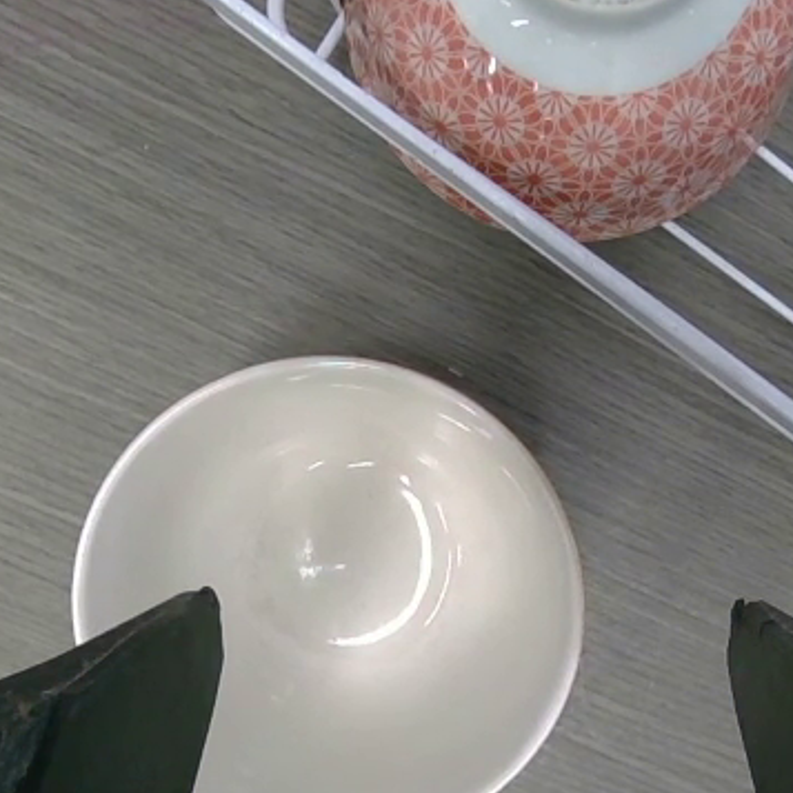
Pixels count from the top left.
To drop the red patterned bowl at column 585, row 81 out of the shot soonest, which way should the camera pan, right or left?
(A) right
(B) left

(B)

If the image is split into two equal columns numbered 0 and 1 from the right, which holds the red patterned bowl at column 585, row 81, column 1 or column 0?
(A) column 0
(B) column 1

(A)

